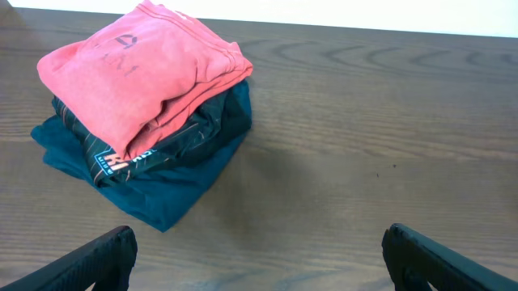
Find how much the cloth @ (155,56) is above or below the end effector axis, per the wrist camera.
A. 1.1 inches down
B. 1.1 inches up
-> B. 1.1 inches up
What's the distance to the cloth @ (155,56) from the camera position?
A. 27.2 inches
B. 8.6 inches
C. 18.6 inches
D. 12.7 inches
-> D. 12.7 inches
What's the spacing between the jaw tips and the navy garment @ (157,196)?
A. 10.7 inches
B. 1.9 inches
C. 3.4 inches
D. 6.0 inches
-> A. 10.7 inches
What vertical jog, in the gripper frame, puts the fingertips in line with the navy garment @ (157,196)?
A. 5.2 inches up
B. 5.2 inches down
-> B. 5.2 inches down
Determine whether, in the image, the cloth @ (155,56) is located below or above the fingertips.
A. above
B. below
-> A. above
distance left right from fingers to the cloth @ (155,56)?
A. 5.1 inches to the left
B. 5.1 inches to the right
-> A. 5.1 inches to the left
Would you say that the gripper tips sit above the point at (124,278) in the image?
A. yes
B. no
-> A. yes
